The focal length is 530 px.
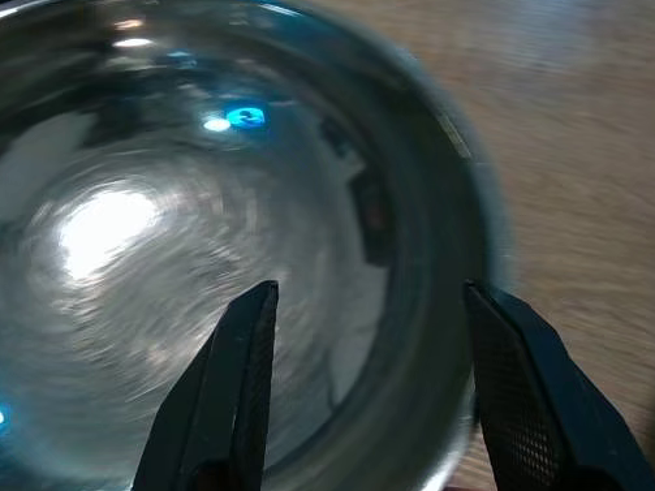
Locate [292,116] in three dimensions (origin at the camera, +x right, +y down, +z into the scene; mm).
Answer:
(-12, -43, 178)

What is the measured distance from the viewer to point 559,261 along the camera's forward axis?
18.8 cm

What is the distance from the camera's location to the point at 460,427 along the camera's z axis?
106 mm

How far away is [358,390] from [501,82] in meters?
0.15

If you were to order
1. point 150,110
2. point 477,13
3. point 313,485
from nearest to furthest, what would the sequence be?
1. point 313,485
2. point 150,110
3. point 477,13

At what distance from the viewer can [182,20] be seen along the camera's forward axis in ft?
0.54

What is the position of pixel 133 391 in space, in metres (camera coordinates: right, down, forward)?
(-0.053, 0.039, 0.143)

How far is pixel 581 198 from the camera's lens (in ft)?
0.65

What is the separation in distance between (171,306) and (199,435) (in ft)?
0.30

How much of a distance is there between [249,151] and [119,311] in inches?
2.65

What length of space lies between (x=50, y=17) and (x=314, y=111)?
0.286 feet

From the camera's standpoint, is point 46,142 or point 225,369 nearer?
point 225,369

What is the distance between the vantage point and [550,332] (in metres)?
0.09

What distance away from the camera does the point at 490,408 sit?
90 millimetres

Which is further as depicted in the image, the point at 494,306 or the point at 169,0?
the point at 169,0

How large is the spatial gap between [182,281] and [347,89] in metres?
0.08

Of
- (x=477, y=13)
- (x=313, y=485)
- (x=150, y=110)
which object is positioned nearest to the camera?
(x=313, y=485)

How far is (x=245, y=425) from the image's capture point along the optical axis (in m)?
0.07

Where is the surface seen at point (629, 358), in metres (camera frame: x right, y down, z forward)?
(0.095, 0.036, 0.171)

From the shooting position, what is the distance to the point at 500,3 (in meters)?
0.26

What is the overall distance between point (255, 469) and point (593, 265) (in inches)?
5.94

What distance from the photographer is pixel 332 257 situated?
16.3 centimetres

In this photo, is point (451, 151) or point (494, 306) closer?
point (494, 306)
